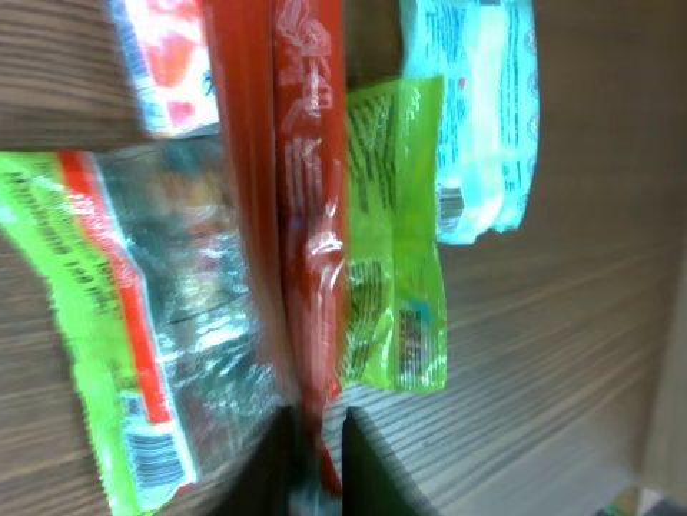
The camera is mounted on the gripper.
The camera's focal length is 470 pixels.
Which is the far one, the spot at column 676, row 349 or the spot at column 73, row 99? spot at column 676, row 349
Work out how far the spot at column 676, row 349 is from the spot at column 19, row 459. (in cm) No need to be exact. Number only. 59
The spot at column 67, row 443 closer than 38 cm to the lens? Yes.
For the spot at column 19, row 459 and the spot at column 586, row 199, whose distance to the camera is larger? spot at column 586, row 199
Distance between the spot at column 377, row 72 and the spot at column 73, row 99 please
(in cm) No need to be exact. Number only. 13
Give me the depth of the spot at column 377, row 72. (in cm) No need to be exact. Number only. 21
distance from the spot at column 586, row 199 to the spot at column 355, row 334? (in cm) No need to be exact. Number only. 23
